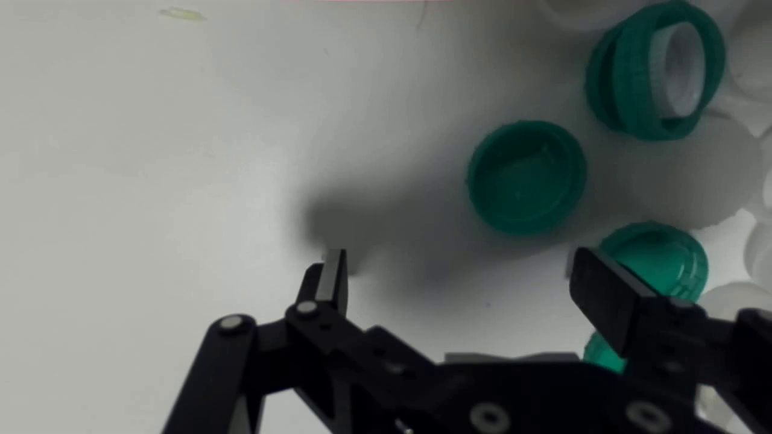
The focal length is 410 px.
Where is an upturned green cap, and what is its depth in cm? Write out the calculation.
Location: (527, 177)
Edges: (466, 178), (586, 178)
Size in pixels = 586 - 466 = 120 px
Actual size ≈ 4.2 cm
Distance = focal length · actual size / size in pixels = 410 · 4.2 / 120 = 14.3 cm
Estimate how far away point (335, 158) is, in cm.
15.2
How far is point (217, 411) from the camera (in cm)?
7.8
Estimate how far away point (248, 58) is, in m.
0.143
